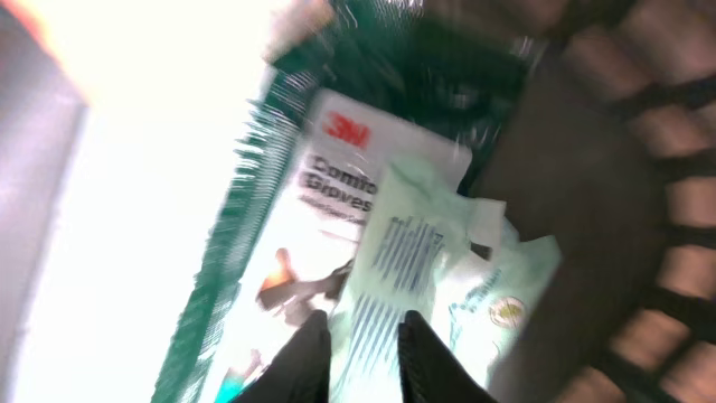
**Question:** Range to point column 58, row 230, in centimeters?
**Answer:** 13.3 centimeters

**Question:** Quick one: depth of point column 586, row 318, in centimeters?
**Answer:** 13.8 centimeters

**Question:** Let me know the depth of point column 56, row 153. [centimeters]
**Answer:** 13.1 centimeters

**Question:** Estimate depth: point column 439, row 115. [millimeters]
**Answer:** 123 millimeters

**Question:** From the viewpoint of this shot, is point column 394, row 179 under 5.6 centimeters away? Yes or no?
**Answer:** no

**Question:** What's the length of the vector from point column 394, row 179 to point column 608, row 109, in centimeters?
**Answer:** 8.2 centimeters

